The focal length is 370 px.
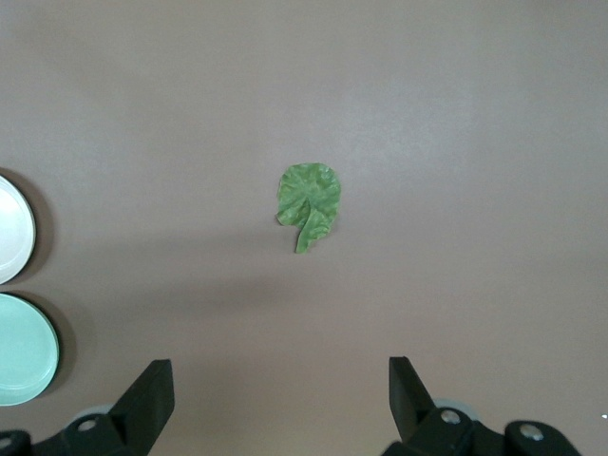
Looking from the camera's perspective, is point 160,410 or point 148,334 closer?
point 160,410

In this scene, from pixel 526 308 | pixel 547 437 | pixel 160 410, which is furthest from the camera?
pixel 526 308

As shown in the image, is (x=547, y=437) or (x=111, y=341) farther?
(x=111, y=341)

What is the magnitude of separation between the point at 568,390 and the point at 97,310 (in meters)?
0.813

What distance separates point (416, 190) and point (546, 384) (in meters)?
0.402

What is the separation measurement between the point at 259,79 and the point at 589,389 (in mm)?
749

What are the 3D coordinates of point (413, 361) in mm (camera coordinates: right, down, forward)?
(181, 223, 619)

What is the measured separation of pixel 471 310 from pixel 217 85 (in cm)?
54.7

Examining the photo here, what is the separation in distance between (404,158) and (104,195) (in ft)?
1.591

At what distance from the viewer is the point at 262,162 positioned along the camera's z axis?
0.583m

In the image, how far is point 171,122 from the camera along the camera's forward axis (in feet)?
1.896

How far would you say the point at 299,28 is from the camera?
0.556 m

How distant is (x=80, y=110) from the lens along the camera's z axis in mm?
579

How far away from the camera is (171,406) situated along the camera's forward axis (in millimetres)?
148

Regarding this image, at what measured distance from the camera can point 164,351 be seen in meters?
0.626

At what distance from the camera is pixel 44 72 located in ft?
1.877

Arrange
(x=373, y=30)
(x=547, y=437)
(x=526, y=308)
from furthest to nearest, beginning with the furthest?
(x=526, y=308) → (x=373, y=30) → (x=547, y=437)

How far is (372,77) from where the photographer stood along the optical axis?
0.562 m

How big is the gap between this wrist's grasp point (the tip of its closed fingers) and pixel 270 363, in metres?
0.493

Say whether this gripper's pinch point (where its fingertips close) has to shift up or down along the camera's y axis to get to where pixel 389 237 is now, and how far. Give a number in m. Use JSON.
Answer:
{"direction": "up", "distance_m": 0.048}

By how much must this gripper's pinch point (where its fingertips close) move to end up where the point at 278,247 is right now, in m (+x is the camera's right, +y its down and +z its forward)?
(-0.034, -0.031, 0.435)

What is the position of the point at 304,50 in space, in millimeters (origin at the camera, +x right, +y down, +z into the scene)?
(-3, -273, 560)

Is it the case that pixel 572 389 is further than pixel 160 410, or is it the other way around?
pixel 572 389

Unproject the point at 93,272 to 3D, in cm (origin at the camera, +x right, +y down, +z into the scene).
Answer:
(-35.7, 7.1, 61.2)

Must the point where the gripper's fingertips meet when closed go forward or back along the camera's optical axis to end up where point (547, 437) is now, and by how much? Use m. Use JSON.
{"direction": "back", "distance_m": 0.072}

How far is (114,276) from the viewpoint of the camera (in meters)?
0.612

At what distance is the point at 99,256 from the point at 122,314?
0.105 meters
